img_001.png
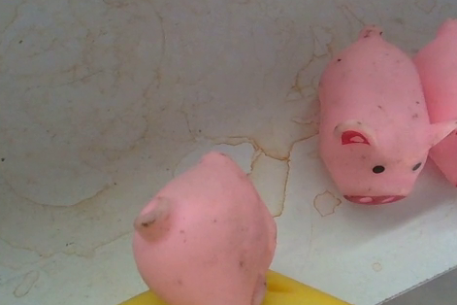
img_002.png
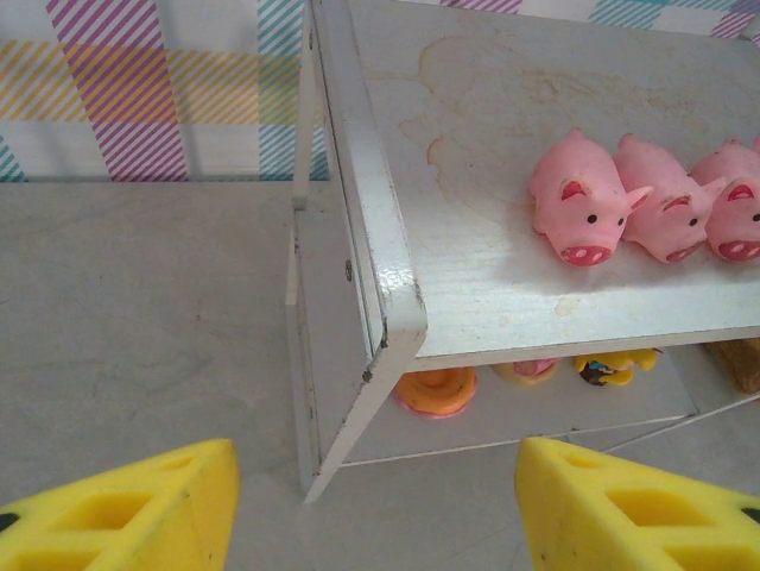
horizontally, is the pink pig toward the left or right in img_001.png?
Right.
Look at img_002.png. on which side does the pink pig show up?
Right.
